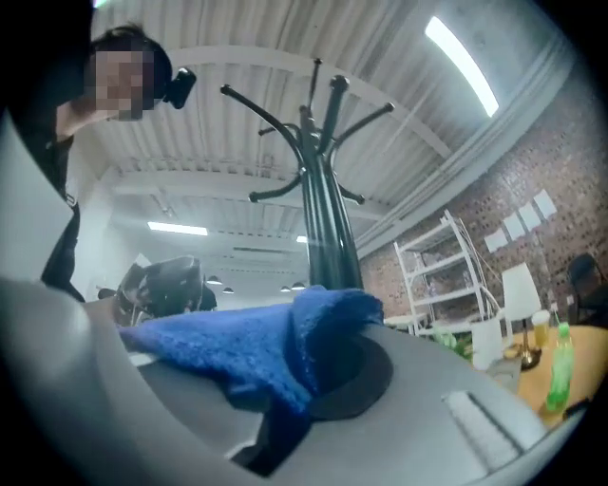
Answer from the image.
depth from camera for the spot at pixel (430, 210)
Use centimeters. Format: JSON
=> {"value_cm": 210.0}
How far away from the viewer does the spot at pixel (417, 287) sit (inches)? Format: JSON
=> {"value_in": 87.6}
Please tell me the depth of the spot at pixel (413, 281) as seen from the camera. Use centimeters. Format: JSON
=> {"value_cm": 231.9}
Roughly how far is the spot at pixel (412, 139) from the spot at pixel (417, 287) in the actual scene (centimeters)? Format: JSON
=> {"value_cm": 250.3}
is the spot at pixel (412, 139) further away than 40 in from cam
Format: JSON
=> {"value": true}
